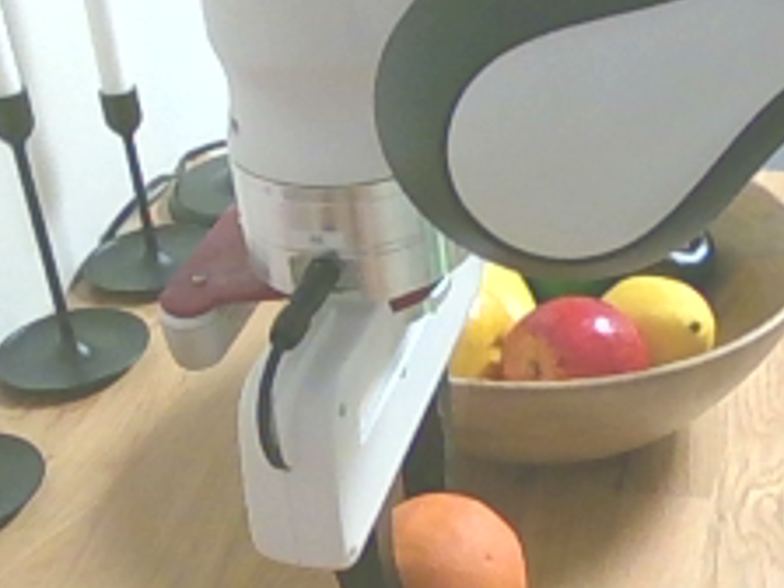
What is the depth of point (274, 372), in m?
0.445
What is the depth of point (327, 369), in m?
0.457
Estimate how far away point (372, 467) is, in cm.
49.6
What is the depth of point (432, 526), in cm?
63.4
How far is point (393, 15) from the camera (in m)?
0.436
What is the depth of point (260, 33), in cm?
43.7
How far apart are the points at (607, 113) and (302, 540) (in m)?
0.203
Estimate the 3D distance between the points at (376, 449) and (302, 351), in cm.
5.7
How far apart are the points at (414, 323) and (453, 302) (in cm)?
4.9
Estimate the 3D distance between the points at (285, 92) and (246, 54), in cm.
1.7
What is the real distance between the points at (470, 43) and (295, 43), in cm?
10.5
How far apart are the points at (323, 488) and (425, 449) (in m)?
0.153
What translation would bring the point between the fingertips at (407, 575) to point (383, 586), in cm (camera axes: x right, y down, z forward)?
-0.7, -0.7, -5.5
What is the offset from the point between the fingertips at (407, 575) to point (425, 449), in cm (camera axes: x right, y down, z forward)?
0.8, -5.6, -0.3
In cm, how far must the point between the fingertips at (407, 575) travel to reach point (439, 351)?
11.1
